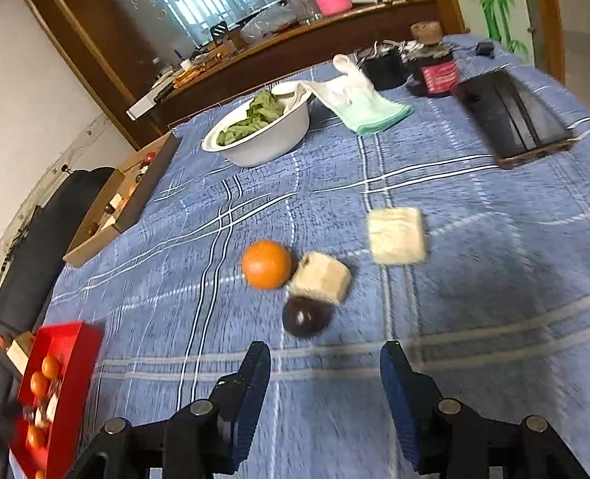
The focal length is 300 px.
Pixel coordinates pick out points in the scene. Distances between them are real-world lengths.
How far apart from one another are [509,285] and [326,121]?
289 mm

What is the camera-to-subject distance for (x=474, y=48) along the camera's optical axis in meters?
0.326

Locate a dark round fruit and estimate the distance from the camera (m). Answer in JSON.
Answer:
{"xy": [307, 316], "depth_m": 0.164}

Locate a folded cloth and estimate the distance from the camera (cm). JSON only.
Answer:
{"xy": [366, 111], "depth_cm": 29.2}

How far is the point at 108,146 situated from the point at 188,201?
148.2 centimetres

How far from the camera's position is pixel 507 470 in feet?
0.149

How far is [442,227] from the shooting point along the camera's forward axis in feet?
0.556

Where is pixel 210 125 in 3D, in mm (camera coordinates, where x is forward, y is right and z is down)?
(572, -175, -235)

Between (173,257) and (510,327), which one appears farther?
(173,257)

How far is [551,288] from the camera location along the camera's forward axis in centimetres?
11.0

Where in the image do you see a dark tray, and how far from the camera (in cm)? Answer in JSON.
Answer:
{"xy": [513, 116], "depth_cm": 19.5}

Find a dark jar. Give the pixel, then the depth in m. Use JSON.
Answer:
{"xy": [435, 72], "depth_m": 0.271}

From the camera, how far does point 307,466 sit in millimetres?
122

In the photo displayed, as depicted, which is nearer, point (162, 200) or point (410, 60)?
point (410, 60)

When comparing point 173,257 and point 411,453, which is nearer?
point 411,453

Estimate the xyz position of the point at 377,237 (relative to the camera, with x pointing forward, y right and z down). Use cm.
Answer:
(16.5, 4.6, -0.2)

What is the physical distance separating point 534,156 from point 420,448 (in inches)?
8.56

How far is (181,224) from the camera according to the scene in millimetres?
353

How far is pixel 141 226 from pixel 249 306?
0.883 ft

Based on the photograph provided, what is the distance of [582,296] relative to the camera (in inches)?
3.77

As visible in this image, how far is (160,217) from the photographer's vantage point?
0.380m
